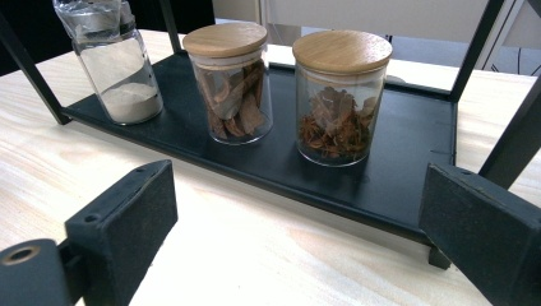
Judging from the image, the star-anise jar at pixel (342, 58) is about 103mm long.
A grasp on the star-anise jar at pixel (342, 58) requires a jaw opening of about 60mm.
